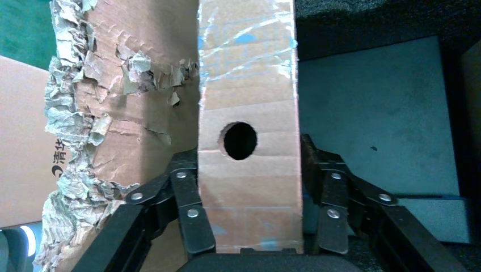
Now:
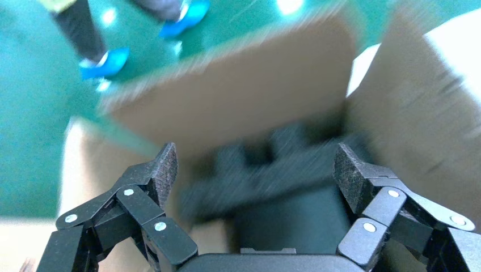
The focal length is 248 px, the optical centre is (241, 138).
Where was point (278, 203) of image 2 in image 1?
[351, 53]
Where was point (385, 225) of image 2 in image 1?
on the gripper
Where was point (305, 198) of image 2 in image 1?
[391, 48]
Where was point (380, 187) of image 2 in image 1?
on the gripper
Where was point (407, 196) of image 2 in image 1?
on the gripper
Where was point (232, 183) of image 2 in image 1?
out of view
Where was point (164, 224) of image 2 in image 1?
on the gripper
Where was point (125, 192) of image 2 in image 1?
on the gripper
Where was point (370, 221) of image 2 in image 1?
on the gripper
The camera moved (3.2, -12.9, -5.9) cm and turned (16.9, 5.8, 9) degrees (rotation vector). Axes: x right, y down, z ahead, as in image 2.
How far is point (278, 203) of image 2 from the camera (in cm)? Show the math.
In image 1: (351, 53)
Lens distortion: small
With the camera's turn undone = (351, 53) rotated by (-16.9, -5.8, -9) degrees = (309, 118)
Shift in y = 118 − 203 = -85 px
Pixels from centre = 118 − 138 = -20 px
Depth = (focal length × move down − pixels from centre × move ahead) / shift = (248 × (-12.9) − (-20) × (-5.9)) / (-85) = (-3199.2 − 118) / (-85) = -3317.2 / (-85) = 39.0 cm
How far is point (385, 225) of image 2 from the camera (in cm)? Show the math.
In image 1: it moves with the camera, so can't triangulate
Depth by eye ≈ 8.5 cm
